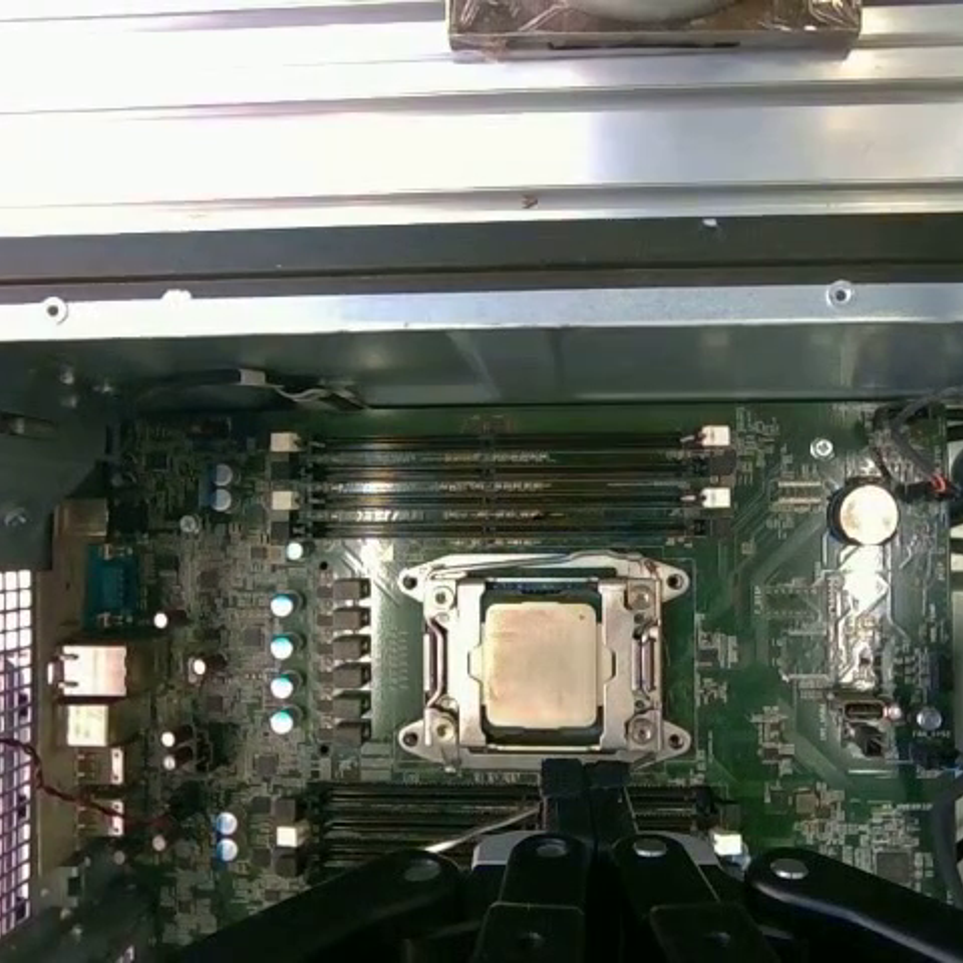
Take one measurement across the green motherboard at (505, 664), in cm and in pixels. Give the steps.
Real span ~ 28.2 cm
Endpoints: (131, 682), (949, 643)
Span in pixels = sqrt((949 - 131)**2 + (682 - 643)**2) = 819 px
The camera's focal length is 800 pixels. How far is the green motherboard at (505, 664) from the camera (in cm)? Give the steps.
Distance from the camera = focal length * real span / span in pixels = 800 * 28.2 / 819 = 27.5 cm
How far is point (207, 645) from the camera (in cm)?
28.8
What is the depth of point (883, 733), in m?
0.274
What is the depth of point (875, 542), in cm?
27.1
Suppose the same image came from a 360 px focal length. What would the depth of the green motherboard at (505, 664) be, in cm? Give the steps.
Distance from the camera = focal length * real span / span in pixels = 360 * 28.2 / 819 = 12.4 cm
